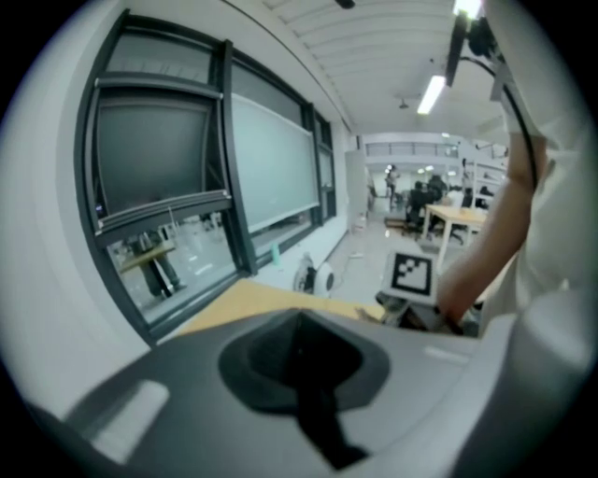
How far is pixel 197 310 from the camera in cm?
77.7

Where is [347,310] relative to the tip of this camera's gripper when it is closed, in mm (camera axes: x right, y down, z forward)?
(123, 152, 255)

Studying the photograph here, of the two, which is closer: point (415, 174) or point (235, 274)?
point (235, 274)

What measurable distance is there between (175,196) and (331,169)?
8.519ft

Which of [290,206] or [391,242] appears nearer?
[290,206]

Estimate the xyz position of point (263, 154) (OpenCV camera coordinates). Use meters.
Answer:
(-0.366, -0.831, 1.246)

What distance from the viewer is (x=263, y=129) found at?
119.2 centimetres

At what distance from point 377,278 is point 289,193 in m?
1.450

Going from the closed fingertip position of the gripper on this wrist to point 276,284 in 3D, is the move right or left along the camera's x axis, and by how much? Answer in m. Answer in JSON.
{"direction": "left", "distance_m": 0.208}

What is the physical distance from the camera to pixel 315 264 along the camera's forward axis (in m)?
1.592

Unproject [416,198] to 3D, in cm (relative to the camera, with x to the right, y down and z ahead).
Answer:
(209.5, -73.3, 209.7)

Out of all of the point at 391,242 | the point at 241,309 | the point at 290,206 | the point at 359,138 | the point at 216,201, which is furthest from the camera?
the point at 359,138

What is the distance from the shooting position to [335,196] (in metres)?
2.750

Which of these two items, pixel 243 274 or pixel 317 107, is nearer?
pixel 243 274

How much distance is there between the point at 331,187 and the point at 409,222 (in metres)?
1.821

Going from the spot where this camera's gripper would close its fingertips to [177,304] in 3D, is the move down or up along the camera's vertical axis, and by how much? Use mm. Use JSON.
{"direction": "down", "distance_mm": 425}

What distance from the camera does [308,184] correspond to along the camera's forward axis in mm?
2000

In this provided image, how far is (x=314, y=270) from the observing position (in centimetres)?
133.1

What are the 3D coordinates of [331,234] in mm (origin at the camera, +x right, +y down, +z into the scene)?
(458, -56, 2109)

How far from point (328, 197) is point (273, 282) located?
2156 mm

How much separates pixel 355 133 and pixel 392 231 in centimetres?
248.4

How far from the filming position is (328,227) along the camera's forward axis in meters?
2.338

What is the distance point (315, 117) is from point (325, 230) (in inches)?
78.21

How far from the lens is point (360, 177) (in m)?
2.477

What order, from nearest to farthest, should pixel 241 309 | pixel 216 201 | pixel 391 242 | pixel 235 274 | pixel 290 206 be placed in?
pixel 241 309, pixel 216 201, pixel 235 274, pixel 290 206, pixel 391 242

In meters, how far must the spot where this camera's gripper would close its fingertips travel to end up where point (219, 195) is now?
1.002

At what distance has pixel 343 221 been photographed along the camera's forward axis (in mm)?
2742
